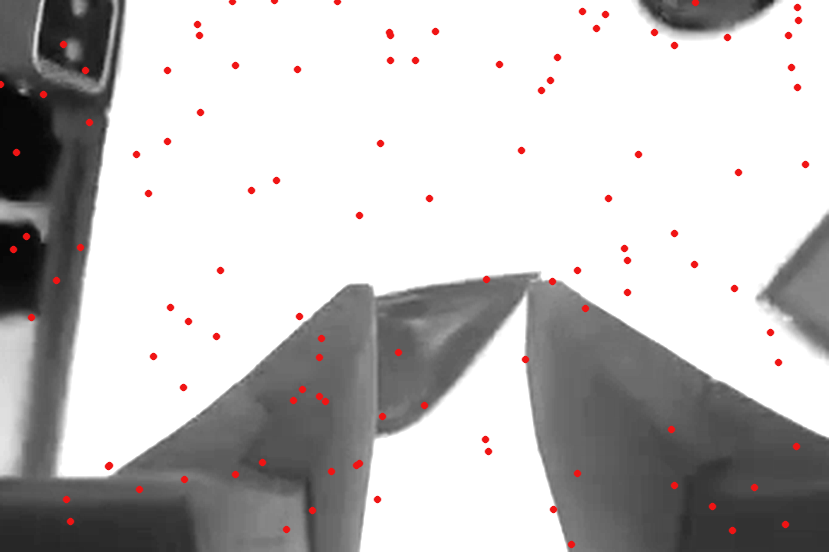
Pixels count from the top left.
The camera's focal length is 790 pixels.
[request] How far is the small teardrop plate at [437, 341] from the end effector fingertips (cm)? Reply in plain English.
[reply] Estimated at 17.0cm.
